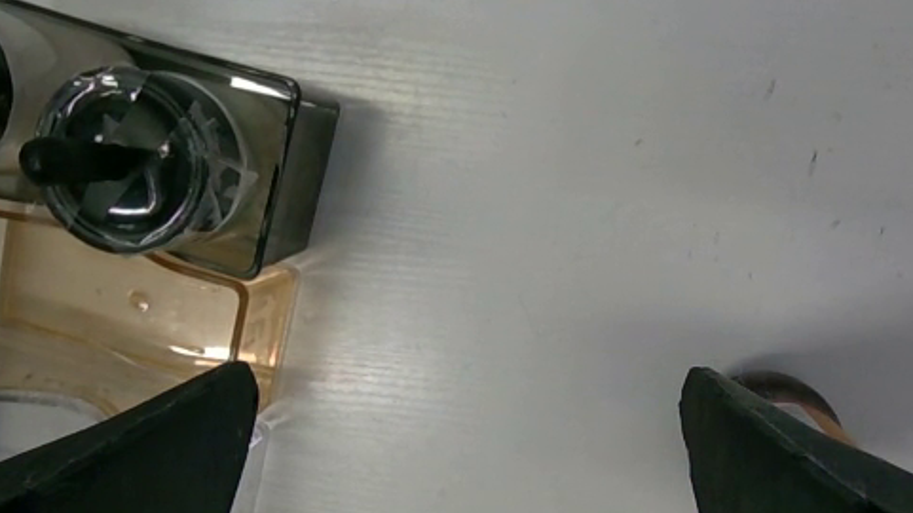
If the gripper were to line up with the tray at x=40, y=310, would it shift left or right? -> left
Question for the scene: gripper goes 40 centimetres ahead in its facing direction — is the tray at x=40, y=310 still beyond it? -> no
